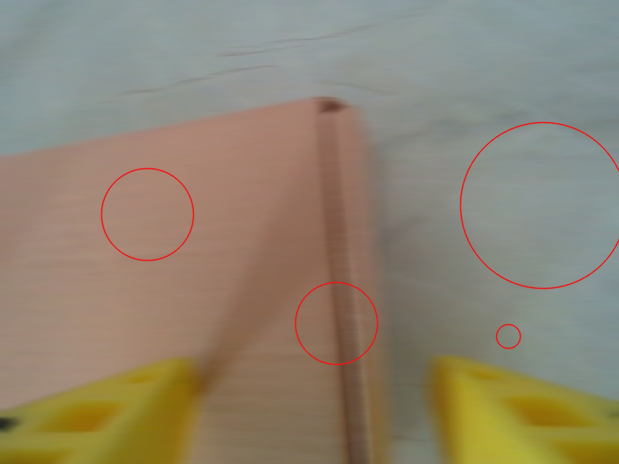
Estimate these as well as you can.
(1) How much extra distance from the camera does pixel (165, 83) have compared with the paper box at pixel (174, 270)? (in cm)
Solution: 4.9
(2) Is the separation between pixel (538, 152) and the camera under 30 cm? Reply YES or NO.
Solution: YES
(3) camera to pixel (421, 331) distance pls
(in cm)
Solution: 11.8
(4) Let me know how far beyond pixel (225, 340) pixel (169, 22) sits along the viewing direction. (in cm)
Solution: 5.6
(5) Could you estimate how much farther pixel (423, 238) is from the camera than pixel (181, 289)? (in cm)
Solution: 2.1
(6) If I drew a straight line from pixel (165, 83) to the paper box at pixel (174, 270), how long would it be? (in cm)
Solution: 8.7
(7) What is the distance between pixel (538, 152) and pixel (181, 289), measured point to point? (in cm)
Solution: 10.8
